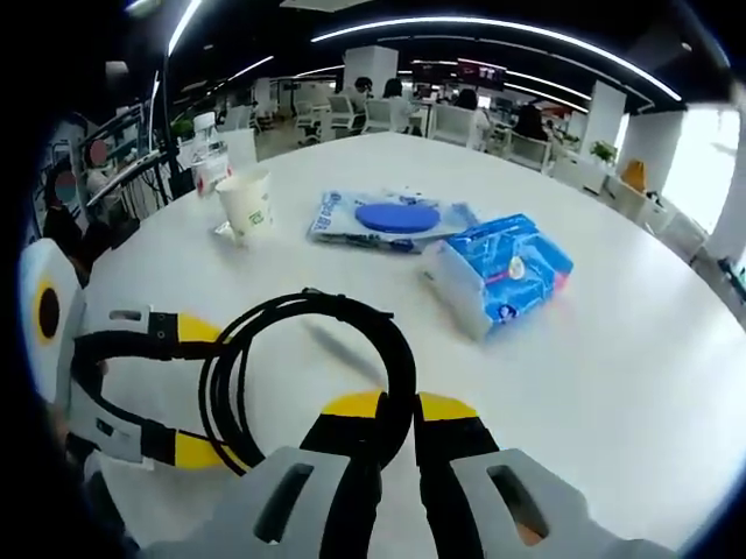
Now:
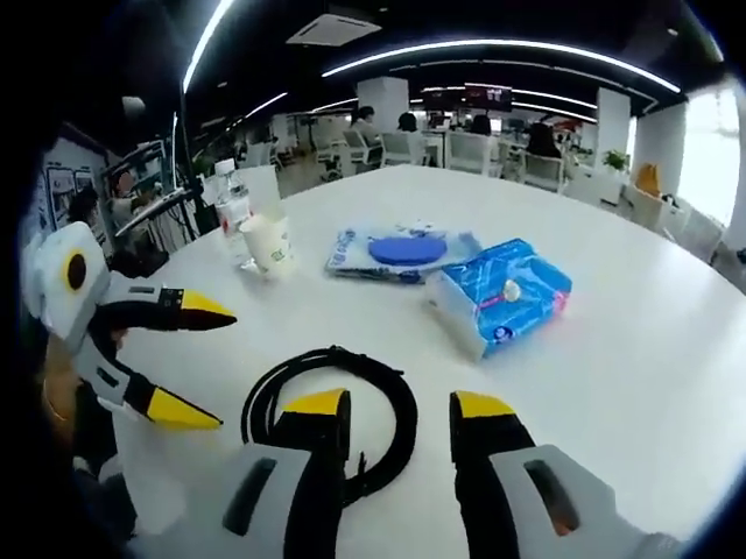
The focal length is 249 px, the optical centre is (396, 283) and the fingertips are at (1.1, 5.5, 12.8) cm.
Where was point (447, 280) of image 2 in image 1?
[450, 251]
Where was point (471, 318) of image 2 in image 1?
[478, 294]
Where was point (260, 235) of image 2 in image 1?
[238, 196]
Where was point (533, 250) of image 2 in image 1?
[536, 228]
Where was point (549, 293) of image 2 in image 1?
[550, 273]
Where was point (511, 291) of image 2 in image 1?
[516, 268]
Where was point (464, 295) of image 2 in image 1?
[471, 269]
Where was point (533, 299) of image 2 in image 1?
[535, 279]
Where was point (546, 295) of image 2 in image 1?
[547, 275]
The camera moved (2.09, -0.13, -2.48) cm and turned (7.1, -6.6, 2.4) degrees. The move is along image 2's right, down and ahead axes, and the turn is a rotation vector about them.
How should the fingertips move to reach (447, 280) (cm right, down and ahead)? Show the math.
Same point in image 1: (450, 251)
Lens distortion: small
Corrected for the turn = (450, 251) rotated by (-7.1, 6.6, -2.4) degrees = (480, 279)
Disparity in x = 480 - 447 = 33 px
Pixels from centre = 480 - 396 = 84 px
Depth = (focal length * move right - pixels from centre * move ahead) / disparity = (249 * 2.09 - 84 * (-2.48)) / 33 = (520.41 - (-208.32)) / 33 = 728.73 / 33 = 22.1 cm
Right of the camera = (x - centre x) * depth / focal length = (447 - 396) * 22.1 / 249 = 4.5 cm
Down from the camera = (y - centre y) * depth / focal length = (280 - 283) * 22.1 / 249 = -0.3 cm
From the fingertips = (right, down, depth) - fingertips = (4.5, -0.3, 22.1) - (1.1, 5.5, 12.8) = (3.4, -5.8, 9.3) cm
If I closed now, would that point be between the fingertips? no
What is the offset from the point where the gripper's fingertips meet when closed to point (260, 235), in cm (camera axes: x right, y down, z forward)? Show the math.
Same point in image 1: (238, 196)
Lens distortion: too large to triangulate
Depth by eye ~ 28.2 cm
Right of the camera ~ -17.6 cm
Down from the camera ~ -6.2 cm
From the fingertips = (right, down, depth) - fingertips = (-17.6, -6.2, 28.2) - (1.1, 5.5, 12.8) = (-18.7, -11.7, 15.4) cm
If I closed now, would that point be between the fingertips? no
